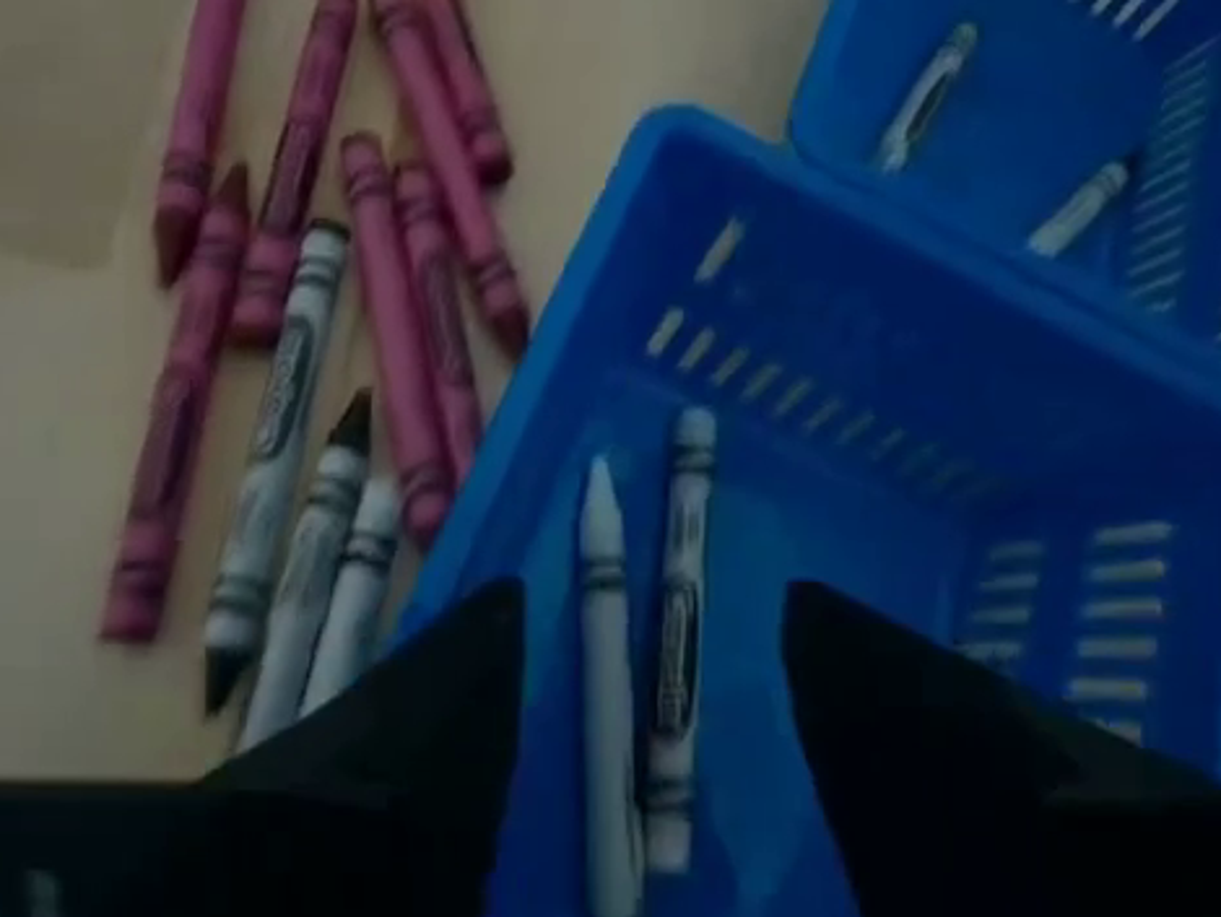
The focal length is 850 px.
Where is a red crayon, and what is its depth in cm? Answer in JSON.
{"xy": [131, 619], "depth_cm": 13.6}
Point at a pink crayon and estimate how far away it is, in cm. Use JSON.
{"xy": [271, 261], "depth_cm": 15.6}
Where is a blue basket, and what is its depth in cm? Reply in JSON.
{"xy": [985, 468], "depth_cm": 16.3}
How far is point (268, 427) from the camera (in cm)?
14.9
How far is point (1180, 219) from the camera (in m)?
0.20
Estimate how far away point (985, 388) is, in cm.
14.6
